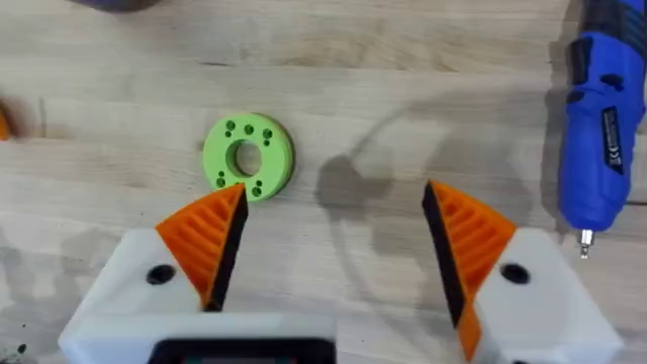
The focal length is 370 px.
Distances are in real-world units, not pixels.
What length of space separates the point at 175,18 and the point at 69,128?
179mm

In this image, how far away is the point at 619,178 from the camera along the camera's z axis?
27.7cm

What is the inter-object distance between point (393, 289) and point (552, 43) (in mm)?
263

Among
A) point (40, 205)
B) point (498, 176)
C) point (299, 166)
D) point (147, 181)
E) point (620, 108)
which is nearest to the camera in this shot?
point (620, 108)

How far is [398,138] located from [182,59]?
23.8 cm

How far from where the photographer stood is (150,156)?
1.322ft

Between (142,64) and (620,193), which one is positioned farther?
(142,64)

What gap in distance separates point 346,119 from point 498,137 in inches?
5.49

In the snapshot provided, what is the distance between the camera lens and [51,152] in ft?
1.404

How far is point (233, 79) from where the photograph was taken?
37.7 centimetres

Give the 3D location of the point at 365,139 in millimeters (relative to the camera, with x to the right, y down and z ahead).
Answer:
(36, -36, 355)

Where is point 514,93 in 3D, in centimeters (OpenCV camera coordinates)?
(16.4, -7.4, 32.6)

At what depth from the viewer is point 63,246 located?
436 millimetres

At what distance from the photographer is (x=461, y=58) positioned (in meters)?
0.332

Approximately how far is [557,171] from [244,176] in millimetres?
290

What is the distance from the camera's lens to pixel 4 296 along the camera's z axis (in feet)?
1.508

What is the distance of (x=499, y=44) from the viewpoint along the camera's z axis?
32.5 cm

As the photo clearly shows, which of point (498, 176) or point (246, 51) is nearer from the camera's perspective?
point (498, 176)

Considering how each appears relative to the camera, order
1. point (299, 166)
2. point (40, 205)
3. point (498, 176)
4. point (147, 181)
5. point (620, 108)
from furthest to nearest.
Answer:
point (40, 205) > point (147, 181) > point (299, 166) > point (498, 176) > point (620, 108)

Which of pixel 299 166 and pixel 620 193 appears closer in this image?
pixel 620 193

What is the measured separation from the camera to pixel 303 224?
0.375m

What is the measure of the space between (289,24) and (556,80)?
24.7cm

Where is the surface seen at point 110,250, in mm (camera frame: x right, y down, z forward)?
(-249, 84, 423)
